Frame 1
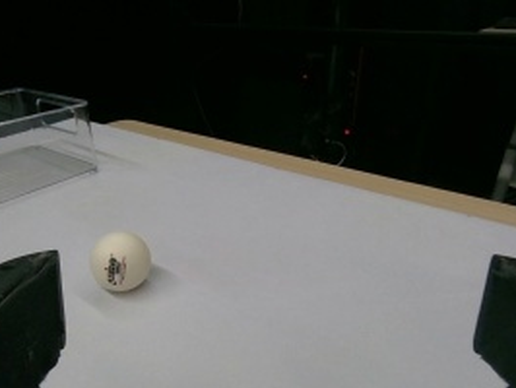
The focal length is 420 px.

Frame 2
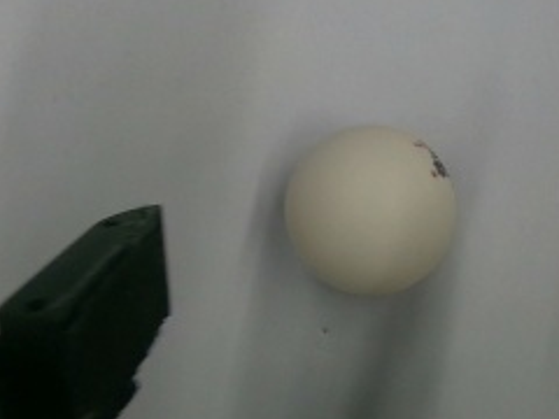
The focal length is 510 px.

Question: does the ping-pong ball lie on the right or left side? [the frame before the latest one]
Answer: left

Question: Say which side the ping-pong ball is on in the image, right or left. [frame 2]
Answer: right

